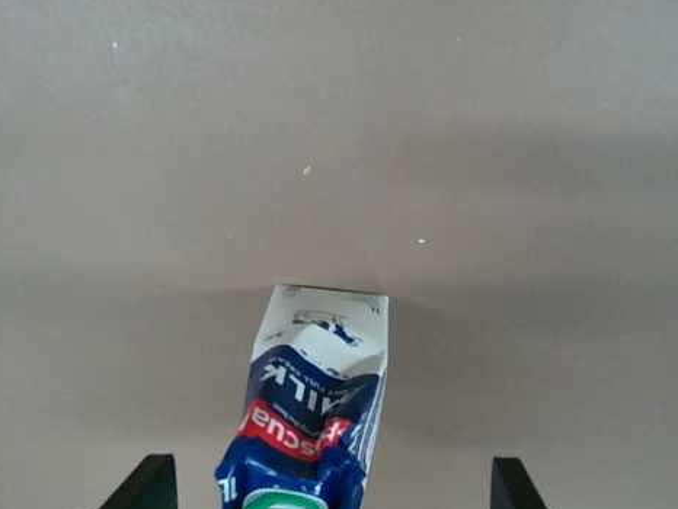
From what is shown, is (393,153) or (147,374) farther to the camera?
(147,374)

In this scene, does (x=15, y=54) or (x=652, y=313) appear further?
(x=652, y=313)

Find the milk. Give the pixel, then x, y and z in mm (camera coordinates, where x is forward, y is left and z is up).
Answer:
(312,421), at (236, 11, -70)

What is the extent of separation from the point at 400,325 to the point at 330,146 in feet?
0.419

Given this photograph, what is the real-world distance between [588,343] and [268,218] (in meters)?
0.235

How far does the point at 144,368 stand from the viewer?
0.397 meters

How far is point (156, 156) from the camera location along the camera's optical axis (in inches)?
13.91

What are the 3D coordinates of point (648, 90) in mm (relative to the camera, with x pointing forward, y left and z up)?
(332, -186, 98)

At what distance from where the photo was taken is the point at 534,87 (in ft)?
1.096

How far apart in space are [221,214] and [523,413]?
0.834 feet

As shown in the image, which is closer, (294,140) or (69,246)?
(294,140)

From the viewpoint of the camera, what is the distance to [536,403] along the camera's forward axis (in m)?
0.397

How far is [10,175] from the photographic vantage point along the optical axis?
1.180ft

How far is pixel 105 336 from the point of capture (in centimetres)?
39.1

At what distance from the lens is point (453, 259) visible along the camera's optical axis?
0.367m

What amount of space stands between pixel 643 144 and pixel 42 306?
403mm

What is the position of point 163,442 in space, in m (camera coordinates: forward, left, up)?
(0.415, 0.129, -0.139)

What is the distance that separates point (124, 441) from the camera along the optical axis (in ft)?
1.366
